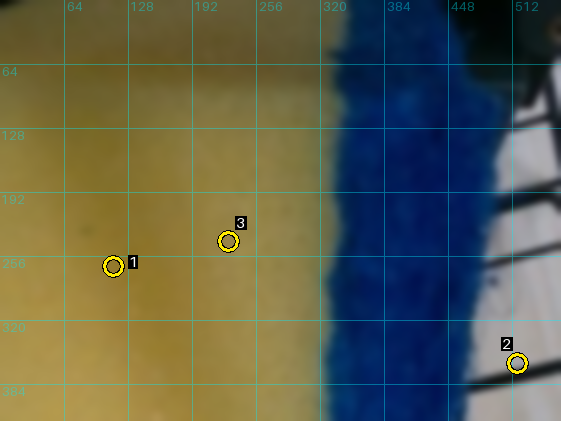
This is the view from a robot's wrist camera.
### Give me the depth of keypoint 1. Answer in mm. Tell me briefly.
Depth: 45 millimetres.

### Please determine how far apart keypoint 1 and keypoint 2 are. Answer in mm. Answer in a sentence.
The distance is about 226 millimetres.

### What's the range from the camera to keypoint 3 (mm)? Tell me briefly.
Looks like 44 millimetres.

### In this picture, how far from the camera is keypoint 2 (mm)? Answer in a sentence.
Keypoint 2 sits about 247 millimetres away.

